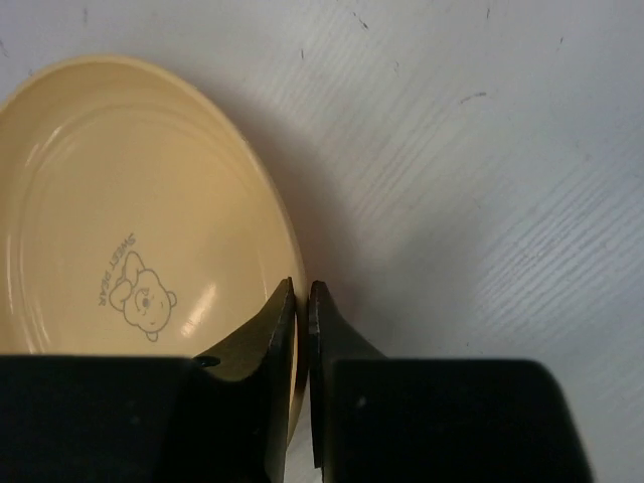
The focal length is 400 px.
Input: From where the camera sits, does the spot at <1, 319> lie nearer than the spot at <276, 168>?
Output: No.
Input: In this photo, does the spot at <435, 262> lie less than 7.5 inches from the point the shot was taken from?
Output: Yes.
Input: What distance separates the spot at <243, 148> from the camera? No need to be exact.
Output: ~5 inches.
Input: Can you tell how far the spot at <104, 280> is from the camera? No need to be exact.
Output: ~8 inches.
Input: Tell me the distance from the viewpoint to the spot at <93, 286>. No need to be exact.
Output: ~8 inches.
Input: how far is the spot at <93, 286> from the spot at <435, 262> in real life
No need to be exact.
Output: ~6 inches.
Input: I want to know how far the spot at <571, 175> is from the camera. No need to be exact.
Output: ~5 inches.
